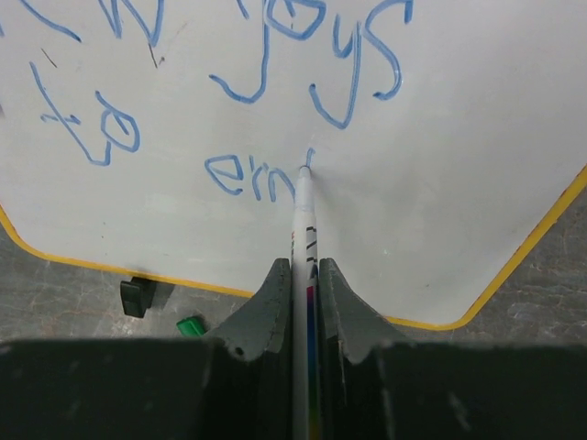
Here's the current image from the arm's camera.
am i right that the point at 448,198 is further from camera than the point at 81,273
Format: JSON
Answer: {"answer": false}
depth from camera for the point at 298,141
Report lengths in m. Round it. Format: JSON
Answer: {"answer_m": 0.17}
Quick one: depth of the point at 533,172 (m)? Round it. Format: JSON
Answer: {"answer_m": 0.16}
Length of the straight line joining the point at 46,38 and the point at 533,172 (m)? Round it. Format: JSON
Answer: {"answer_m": 0.21}
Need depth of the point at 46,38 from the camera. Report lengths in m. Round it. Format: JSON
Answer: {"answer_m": 0.16}
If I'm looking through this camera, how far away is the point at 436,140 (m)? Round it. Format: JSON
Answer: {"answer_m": 0.16}
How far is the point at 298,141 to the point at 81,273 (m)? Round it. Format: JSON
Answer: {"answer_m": 0.21}
